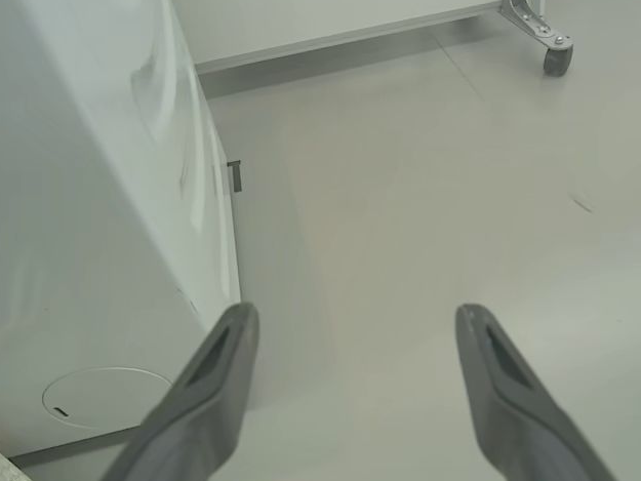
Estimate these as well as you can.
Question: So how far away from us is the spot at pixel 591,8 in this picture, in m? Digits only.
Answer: 1.054

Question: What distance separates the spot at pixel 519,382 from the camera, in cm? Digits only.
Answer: 8.6

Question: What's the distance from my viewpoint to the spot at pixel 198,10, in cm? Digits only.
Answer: 87.3

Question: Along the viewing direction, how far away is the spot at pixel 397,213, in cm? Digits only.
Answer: 69.0

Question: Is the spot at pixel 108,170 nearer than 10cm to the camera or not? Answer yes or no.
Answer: no

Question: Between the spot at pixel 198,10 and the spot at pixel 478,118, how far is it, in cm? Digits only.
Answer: 48.5

